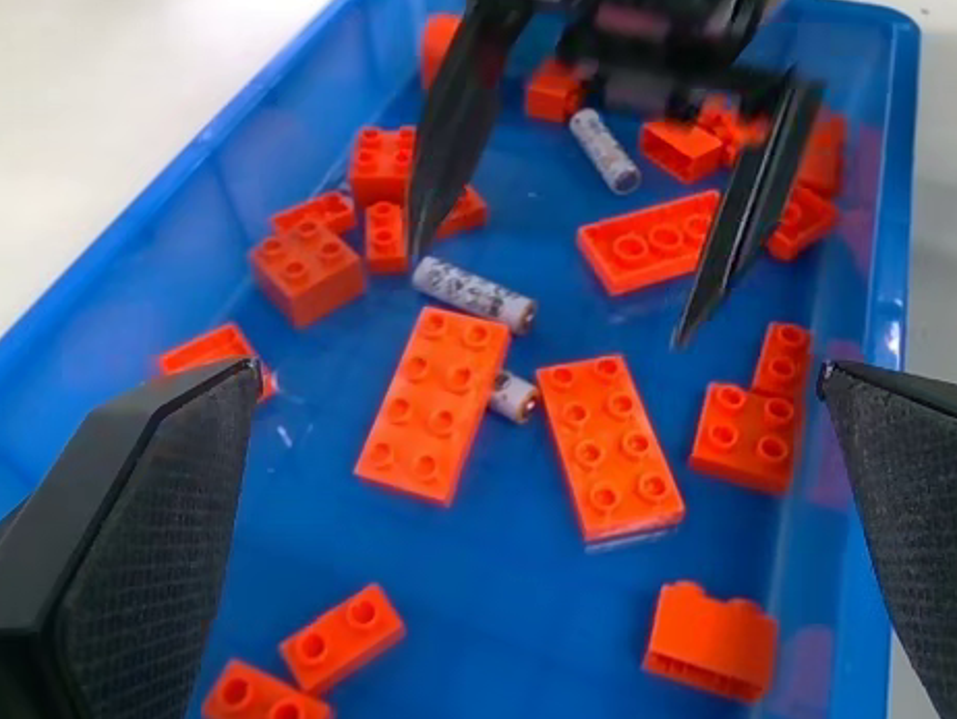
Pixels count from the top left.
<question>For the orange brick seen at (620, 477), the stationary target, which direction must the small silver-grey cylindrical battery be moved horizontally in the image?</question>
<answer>right</answer>
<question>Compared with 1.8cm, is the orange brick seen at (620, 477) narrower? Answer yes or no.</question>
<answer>no</answer>
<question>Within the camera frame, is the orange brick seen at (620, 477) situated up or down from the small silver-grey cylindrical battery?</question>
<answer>down</answer>
